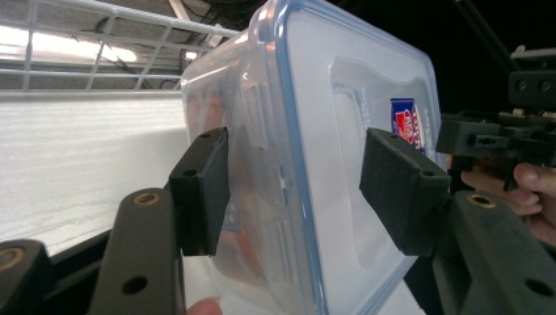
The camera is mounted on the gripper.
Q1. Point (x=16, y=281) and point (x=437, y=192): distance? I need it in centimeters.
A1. 9.6 centimeters

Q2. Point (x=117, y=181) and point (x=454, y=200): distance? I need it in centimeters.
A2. 34.3 centimeters

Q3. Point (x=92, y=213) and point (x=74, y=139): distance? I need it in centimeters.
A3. 9.3 centimeters

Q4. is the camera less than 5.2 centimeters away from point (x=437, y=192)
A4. no

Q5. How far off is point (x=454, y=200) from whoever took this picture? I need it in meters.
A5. 0.073 meters

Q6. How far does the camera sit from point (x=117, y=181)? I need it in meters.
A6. 0.327 meters

